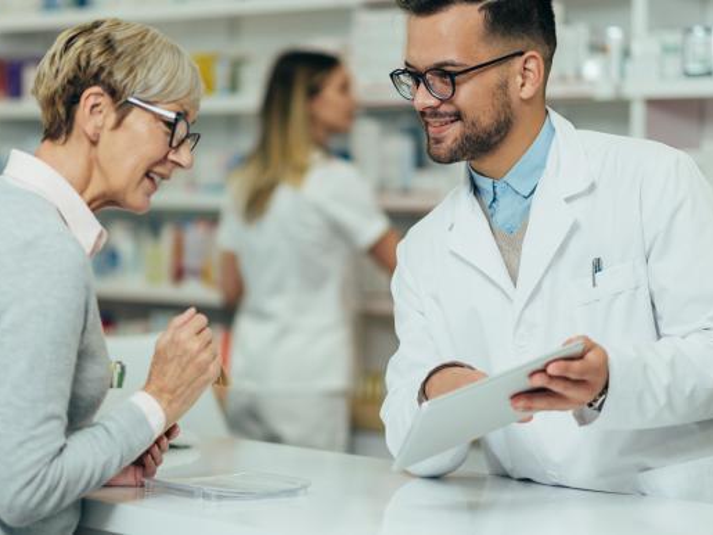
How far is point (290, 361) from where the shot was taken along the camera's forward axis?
4.43m

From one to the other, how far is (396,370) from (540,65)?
2.00 ft

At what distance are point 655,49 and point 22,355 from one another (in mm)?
2898

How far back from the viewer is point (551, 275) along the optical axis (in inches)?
88.3

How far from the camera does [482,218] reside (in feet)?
7.67

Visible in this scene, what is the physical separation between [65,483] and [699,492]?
1074 mm

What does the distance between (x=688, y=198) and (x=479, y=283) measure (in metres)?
0.39

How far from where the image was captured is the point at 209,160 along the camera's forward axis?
5.29 meters

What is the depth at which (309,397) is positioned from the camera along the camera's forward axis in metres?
4.42

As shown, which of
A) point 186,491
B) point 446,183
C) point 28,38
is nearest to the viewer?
point 186,491

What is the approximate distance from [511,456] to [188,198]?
3.18m

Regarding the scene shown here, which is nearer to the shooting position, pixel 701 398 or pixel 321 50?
pixel 701 398

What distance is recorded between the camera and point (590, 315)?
2.22m

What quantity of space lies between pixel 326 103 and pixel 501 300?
2262mm

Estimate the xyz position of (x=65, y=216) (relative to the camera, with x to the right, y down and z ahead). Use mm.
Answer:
(-434, -75, 1895)

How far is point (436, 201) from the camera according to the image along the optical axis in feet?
15.2

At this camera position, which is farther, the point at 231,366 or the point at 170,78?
the point at 231,366

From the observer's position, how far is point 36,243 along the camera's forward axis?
1766mm

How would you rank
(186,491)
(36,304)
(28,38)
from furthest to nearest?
1. (28,38)
2. (186,491)
3. (36,304)

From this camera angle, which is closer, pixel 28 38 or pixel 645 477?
pixel 645 477

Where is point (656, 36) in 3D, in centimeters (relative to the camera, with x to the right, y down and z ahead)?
(95, -73, 411)

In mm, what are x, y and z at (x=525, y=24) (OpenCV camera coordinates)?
(302, -435, 2305)

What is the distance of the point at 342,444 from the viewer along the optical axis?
4.51 metres
